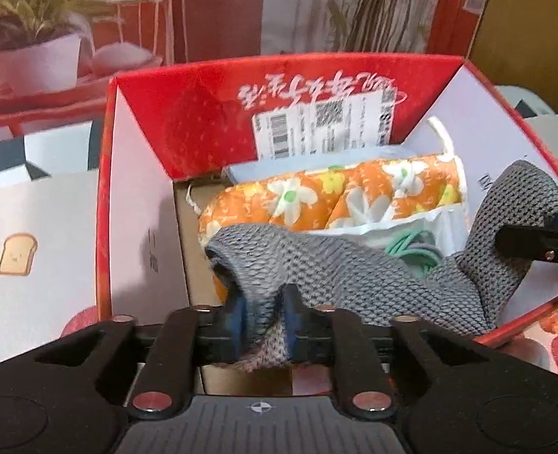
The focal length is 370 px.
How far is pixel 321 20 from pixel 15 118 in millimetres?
510

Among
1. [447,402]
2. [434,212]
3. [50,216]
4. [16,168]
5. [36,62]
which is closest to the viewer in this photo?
[447,402]

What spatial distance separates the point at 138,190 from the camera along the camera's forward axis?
0.740 feet

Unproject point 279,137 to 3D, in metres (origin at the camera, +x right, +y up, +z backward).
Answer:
(0.001, 0.076, -0.311)

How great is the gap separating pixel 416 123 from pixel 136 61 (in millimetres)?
395

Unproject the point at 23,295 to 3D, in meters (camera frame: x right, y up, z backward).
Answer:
(-0.217, -0.063, -0.259)

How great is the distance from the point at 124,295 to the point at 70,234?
0.605ft

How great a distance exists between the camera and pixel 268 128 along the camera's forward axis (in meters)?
0.30

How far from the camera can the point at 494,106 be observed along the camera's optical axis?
0.27 meters

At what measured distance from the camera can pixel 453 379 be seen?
0.06 meters

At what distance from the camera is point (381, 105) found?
31.1 cm

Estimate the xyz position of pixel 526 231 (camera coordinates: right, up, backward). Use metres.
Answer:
(0.131, -0.005, -0.164)

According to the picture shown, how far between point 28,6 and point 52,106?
17.1cm

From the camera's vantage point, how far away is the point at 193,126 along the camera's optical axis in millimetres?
278

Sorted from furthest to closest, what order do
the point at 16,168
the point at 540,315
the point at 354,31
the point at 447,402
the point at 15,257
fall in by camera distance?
1. the point at 354,31
2. the point at 16,168
3. the point at 15,257
4. the point at 540,315
5. the point at 447,402

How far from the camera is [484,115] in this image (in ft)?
0.91

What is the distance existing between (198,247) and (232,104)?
0.389 feet

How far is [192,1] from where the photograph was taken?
42.0 centimetres

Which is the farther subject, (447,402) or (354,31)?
(354,31)

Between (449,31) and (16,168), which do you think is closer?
(16,168)

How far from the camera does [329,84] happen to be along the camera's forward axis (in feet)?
0.92

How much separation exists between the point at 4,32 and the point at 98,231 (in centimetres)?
43.9

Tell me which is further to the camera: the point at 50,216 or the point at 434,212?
the point at 50,216
